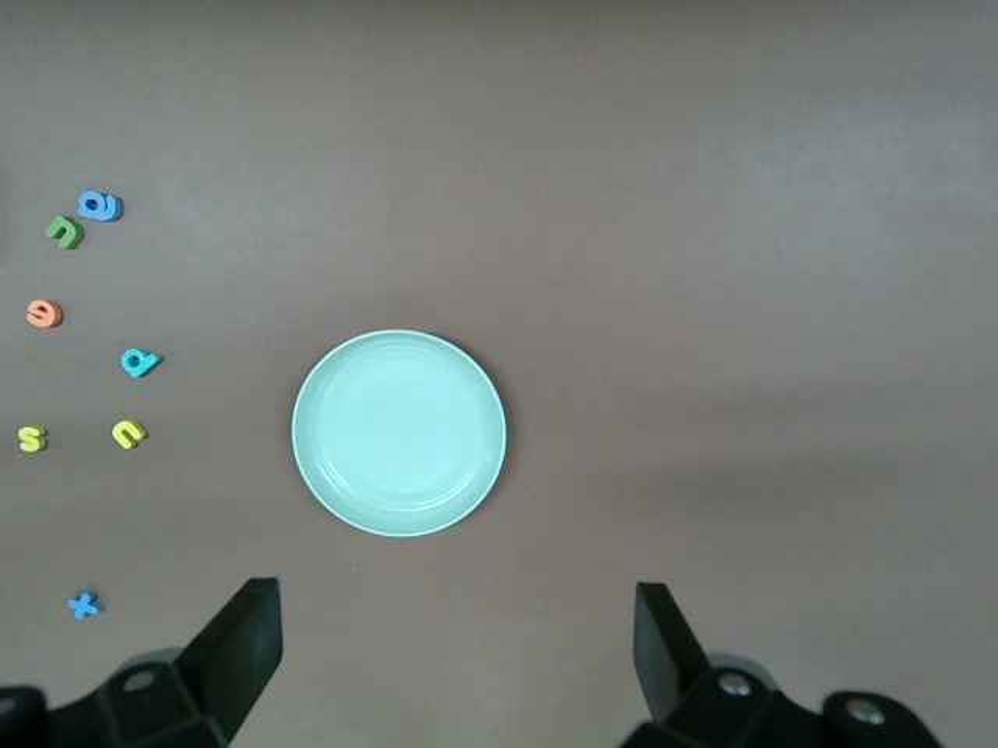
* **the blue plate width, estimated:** 20.0 cm
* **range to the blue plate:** 58.0 cm
